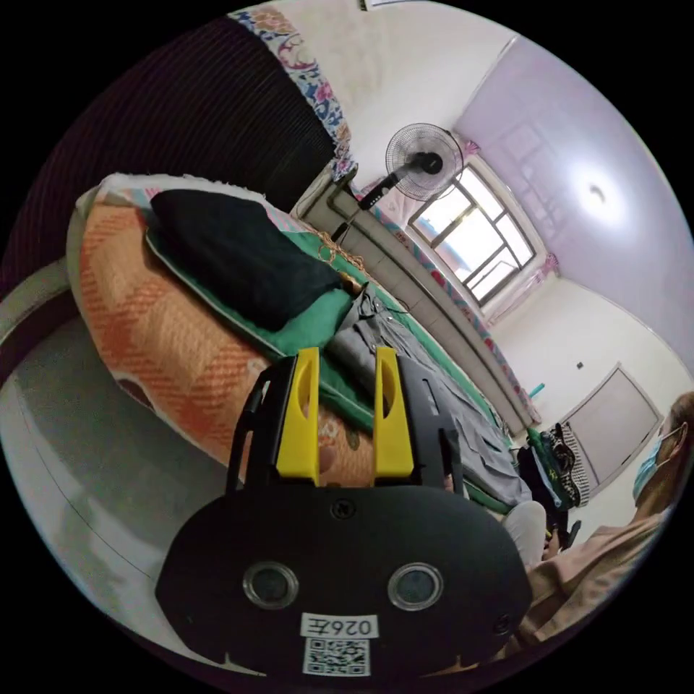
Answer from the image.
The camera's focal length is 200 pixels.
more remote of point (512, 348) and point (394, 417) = point (512, 348)
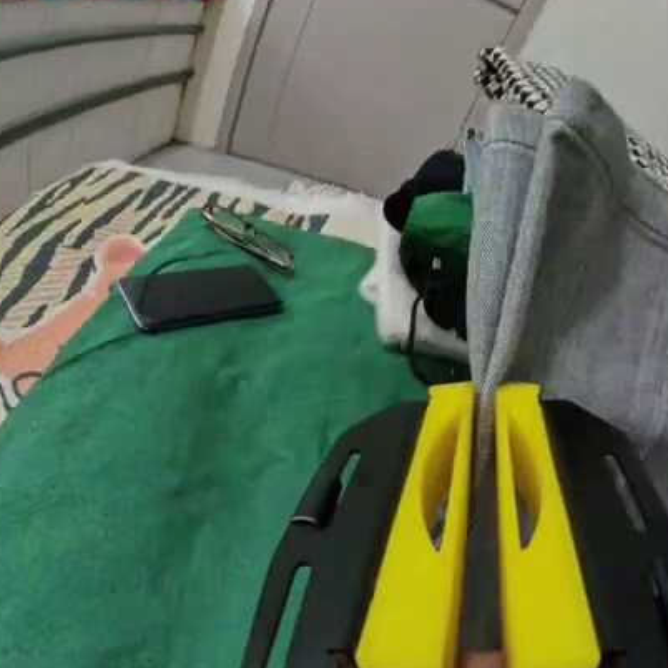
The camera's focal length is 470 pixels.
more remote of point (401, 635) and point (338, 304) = point (338, 304)
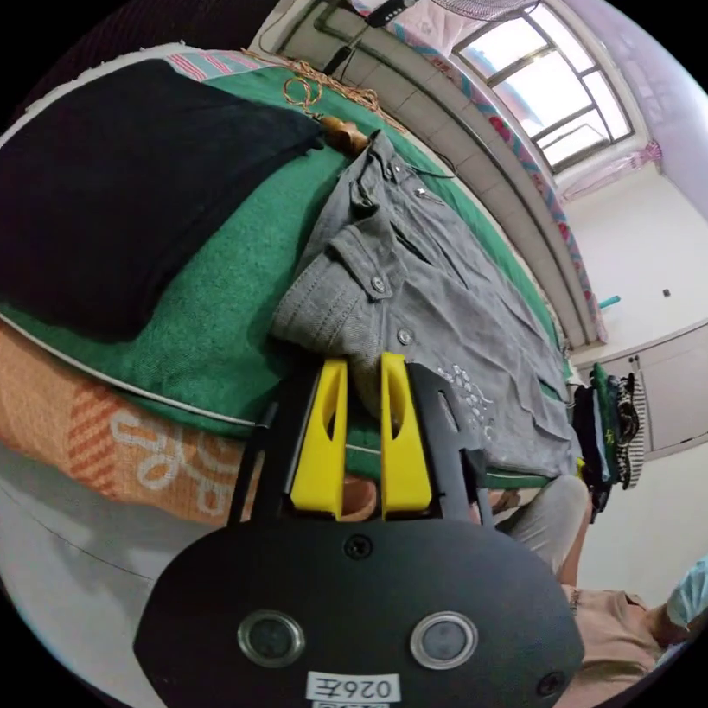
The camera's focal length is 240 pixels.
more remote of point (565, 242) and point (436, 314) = point (565, 242)
